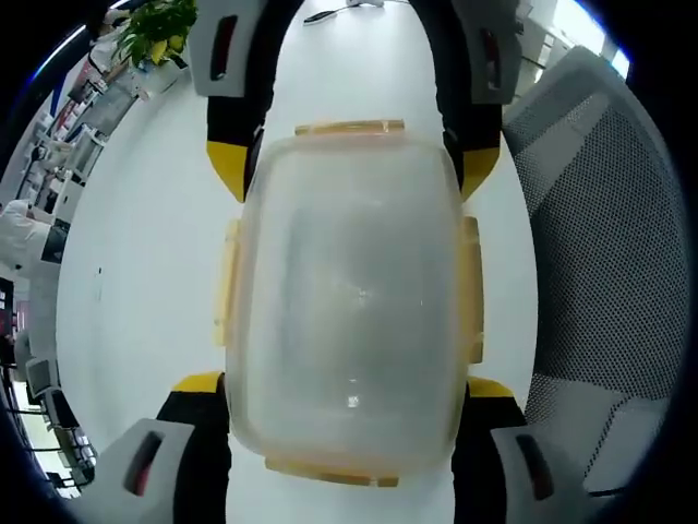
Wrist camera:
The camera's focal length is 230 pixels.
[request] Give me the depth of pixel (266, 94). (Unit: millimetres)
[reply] ~65 millimetres
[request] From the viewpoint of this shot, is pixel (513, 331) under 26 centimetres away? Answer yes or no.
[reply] yes
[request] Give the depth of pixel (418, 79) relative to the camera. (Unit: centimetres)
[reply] ~21.8 centimetres
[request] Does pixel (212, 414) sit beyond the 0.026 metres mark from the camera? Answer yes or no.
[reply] yes
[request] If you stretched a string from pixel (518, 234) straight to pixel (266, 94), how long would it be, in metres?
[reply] ~0.204 metres
